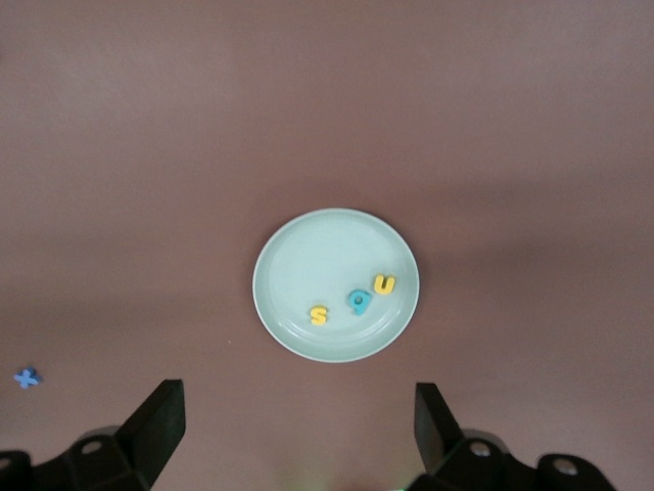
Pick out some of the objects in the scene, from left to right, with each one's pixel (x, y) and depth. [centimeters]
1. blue plus sign: [27, 377], 51.9 cm
2. light green plate: [305, 275], 48.6 cm
3. yellow letter: [318, 314], 49.6 cm
4. blue letter: [359, 300], 49.5 cm
5. yellow letter: [382, 284], 48.8 cm

